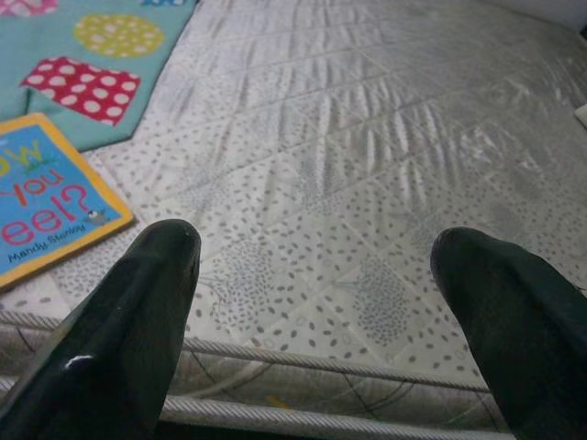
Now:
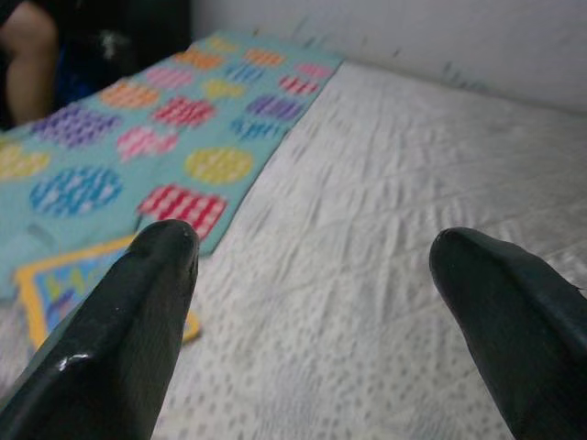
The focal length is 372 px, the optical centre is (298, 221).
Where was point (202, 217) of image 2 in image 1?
[112, 96]
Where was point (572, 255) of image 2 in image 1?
[481, 131]
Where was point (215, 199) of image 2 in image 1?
[125, 76]
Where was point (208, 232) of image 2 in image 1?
[123, 112]
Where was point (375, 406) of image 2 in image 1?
[325, 271]
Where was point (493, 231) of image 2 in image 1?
[418, 111]
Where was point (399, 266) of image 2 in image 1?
[335, 143]
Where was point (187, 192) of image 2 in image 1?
[86, 67]
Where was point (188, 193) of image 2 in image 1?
[87, 69]
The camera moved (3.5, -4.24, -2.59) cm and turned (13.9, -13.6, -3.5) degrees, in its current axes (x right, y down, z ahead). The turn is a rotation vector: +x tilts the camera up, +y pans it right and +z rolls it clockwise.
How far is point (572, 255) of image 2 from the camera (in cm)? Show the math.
Match in image 1: (481, 131)
Lens distortion: small
Without the rotation = (481, 131) rotated by (-13.9, 13.6, 3.5) degrees = (604, 232)
Parallax in x = 604 - 572 = 32 px
Pixels from centre = 604 - 298 = 306 px
Depth = (focal length × move right - pixels from centre × move ahead) / parallax = (372 × 3.5 - 306 × (-2.59)) / 32 = (1302 - (-792.54)) / 32 = 2094.54 / 32 = 65.5 cm
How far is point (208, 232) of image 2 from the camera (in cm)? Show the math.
Match in image 1: (123, 112)
Lens distortion: small
Without the rotation = (123, 112) rotated by (-13.9, 13.6, 3.5) degrees = (230, 203)
Parallax in y = 203 - 232 = -29 px
Pixels from centre = 203 - 221 = -18 px
Depth = (focal length × move down - pixels from centre × move ahead) / parallax = (372 × (-4.24) - (-18) × (-2.59)) / (-29) = (-1577.28 - 46.62) / (-29) = -1623.9 / (-29) = 56.0 cm
